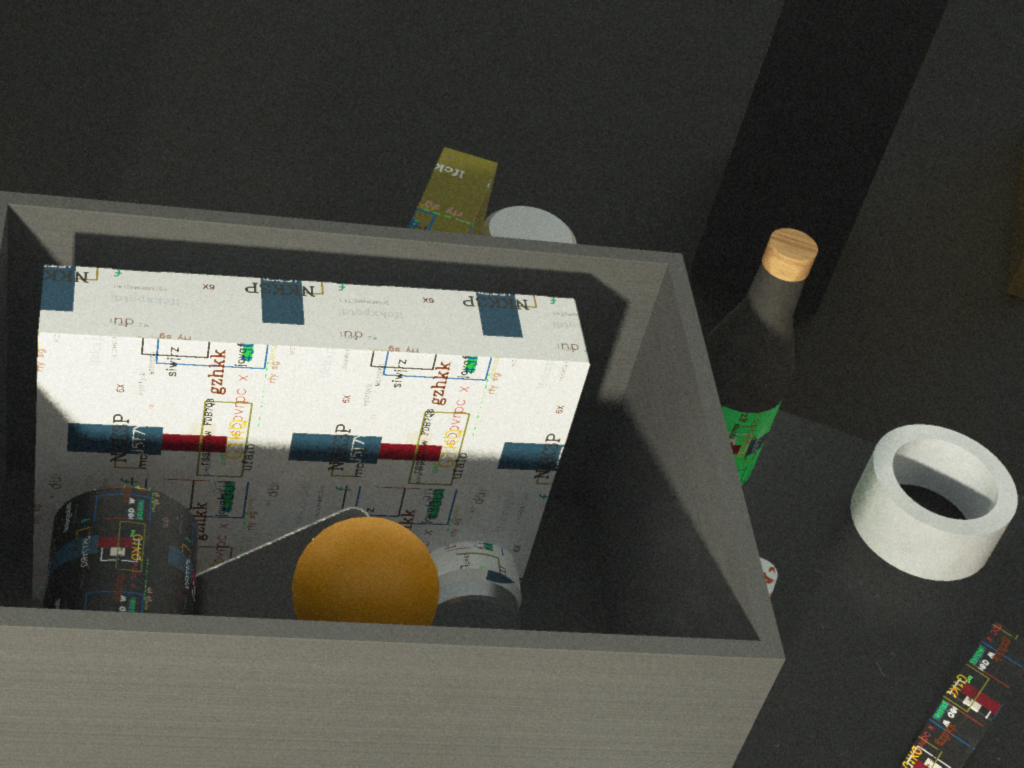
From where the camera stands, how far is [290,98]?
2.86m

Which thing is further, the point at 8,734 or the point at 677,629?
the point at 677,629

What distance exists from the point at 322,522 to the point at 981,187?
2303mm

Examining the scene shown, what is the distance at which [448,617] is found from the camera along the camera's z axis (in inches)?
41.48

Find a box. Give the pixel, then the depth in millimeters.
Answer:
[303, 404], 970 millimeters

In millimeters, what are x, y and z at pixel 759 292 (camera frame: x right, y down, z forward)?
(152, -56, 1094)

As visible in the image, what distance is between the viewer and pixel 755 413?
3.731 ft

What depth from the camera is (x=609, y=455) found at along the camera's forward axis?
115.3cm

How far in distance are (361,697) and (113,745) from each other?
0.399 ft

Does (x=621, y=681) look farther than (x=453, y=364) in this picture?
No

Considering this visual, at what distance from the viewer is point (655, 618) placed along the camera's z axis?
1028 millimetres

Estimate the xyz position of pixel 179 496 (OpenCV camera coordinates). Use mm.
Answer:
(-189, 64, 1009)

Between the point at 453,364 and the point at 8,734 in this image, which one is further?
the point at 453,364

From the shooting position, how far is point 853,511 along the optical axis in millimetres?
1251

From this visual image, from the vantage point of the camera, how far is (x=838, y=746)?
43.45 inches

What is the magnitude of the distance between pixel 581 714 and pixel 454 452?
201 millimetres

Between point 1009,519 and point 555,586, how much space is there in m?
0.32

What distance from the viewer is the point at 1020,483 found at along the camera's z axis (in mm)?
2543
